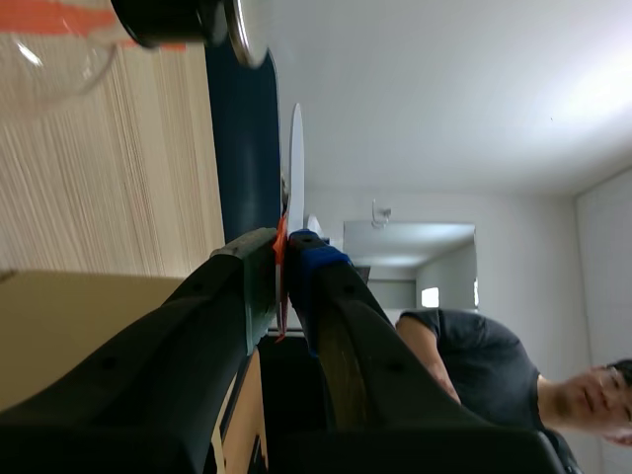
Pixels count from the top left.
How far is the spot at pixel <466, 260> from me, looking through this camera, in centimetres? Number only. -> 295
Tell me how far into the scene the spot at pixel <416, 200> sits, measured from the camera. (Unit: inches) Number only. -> 116
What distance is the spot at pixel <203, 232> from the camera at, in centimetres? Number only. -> 50
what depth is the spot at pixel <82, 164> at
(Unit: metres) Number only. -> 0.27
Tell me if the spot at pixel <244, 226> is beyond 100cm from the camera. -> no
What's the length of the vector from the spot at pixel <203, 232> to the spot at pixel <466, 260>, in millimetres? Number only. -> 2757
